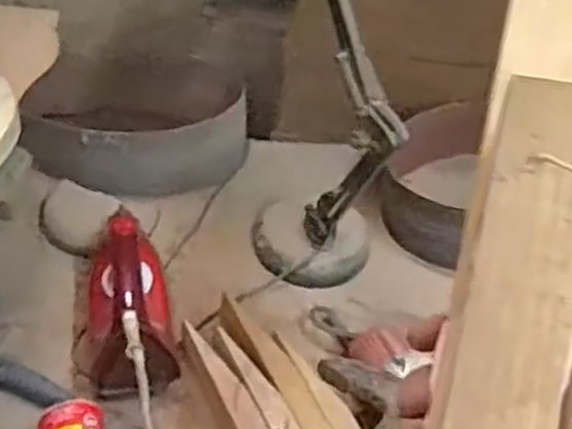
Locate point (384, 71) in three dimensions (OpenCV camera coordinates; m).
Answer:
(0.109, -0.160, 0.890)

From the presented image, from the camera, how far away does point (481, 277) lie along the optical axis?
38.6 centimetres

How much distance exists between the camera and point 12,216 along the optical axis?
0.990 meters

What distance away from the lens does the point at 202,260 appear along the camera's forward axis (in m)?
0.997

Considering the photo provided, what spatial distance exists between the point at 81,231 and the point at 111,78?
25.2 cm

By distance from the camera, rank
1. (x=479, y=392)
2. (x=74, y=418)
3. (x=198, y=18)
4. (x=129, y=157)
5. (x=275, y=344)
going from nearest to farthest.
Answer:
(x=479, y=392) → (x=74, y=418) → (x=275, y=344) → (x=129, y=157) → (x=198, y=18)

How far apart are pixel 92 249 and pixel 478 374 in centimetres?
65.7

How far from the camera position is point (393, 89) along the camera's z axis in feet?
2.935

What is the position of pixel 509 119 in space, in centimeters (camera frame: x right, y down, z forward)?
(11.0, -4.8, 40.2)

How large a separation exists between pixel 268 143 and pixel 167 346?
0.347m

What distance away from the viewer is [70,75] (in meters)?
1.070

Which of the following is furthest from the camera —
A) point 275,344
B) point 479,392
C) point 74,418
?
point 275,344

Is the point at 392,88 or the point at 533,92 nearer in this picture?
the point at 533,92

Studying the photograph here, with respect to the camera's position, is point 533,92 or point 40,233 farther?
point 40,233

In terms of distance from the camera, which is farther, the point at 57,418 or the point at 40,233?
the point at 40,233

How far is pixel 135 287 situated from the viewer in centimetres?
82.5

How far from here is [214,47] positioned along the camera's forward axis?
1.109 metres

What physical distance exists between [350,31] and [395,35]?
4.89 inches

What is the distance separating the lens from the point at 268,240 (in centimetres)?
99.0

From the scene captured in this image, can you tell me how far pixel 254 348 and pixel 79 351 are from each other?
0.196 meters

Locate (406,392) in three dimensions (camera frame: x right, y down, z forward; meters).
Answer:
(0.061, 0.091, 0.421)

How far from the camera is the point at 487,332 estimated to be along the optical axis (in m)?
0.379

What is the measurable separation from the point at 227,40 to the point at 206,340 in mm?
455
